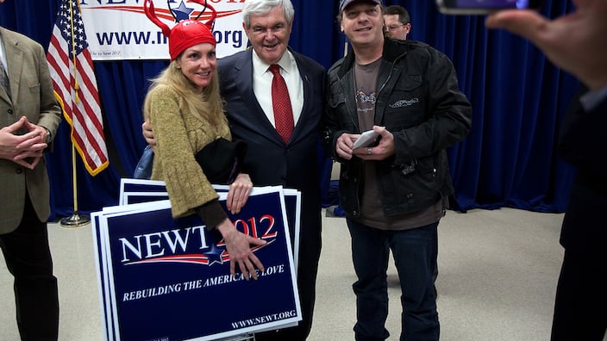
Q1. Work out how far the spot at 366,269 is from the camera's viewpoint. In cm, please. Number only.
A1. 225.7

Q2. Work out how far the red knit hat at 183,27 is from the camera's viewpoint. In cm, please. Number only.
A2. 198.2

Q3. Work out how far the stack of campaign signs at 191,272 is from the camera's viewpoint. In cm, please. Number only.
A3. 186.1

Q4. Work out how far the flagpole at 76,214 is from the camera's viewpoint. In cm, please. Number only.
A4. 413.1

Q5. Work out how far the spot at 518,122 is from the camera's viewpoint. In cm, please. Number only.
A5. 424.6

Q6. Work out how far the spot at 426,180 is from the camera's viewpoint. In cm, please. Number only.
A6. 209.1

